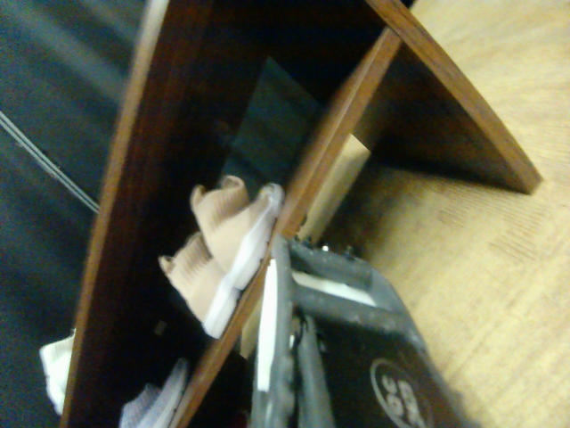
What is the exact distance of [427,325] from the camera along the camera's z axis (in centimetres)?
16.9

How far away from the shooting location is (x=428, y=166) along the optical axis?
9.57 inches

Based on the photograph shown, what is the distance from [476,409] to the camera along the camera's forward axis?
0.399ft
